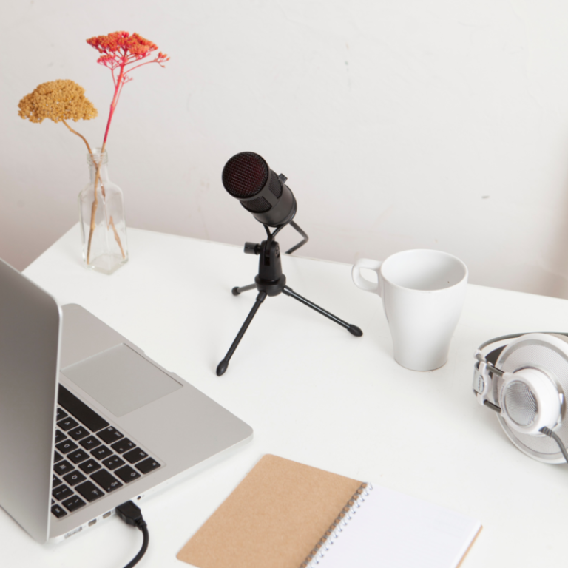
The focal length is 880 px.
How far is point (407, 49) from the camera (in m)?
1.308
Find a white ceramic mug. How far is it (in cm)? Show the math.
Position in the image: (418, 302)
Edges: (406, 251), (434, 367)
Span in the image = √((434 - 406)² + (367 - 251)²) = 119 px
True span ≈ 12.3 cm
Depth = focal length × true span / span in the image = 880 × 12.3 / 119 = 91.0 cm
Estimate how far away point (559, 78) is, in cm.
125.5
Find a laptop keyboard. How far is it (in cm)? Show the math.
Position in the image: (91, 457)
Edges: (61, 384), (100, 497)
Span in the image = √((100 - 61)² + (497 - 384)²) = 120 px
True span ≈ 10.7 cm
Depth = focal length × true span / span in the image = 880 × 10.7 / 120 = 78.5 cm
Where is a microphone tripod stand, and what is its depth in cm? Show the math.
Position in the image: (273, 286)
Edges: (222, 373), (291, 221)
Span in the image = √((291 - 222)² + (373 - 221)²) = 167 px
True span ≈ 18.7 cm
Depth = focal length × true span / span in the image = 880 × 18.7 / 167 = 98.5 cm
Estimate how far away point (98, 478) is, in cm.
77.6
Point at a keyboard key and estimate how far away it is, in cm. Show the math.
Position in the image: (80, 410)
Edges: (59, 392), (103, 427)
Span in the image = √((103 - 59)² + (427 - 392)²) = 56 px
True span ≈ 5.4 cm
Depth = focal length × true span / span in the image = 880 × 5.4 / 56 = 84.9 cm
